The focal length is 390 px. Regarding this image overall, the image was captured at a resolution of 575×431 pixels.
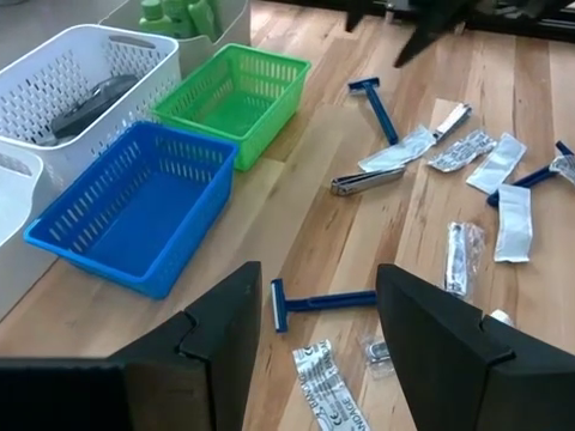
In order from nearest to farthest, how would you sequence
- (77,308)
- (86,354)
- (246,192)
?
(86,354), (77,308), (246,192)

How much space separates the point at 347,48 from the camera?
0.567 meters

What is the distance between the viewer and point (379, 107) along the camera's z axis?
1.482 ft

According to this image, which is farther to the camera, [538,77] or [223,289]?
[538,77]

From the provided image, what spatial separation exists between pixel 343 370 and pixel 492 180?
247 mm

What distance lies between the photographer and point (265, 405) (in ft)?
0.854

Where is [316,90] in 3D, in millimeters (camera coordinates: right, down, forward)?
(38, -161, 500)

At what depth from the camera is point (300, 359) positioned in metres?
0.278

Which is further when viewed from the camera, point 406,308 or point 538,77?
point 538,77

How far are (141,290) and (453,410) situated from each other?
26.0cm

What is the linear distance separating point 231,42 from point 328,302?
0.377 meters

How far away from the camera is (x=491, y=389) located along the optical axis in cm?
5.7

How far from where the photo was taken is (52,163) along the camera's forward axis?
31.1 cm

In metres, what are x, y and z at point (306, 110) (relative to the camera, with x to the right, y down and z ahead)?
(0.022, -0.127, 0.472)

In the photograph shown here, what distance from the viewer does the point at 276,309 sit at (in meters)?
0.293

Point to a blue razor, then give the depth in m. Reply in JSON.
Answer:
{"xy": [325, 303], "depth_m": 0.302}

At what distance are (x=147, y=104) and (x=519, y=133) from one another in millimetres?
402

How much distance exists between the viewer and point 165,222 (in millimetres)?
360
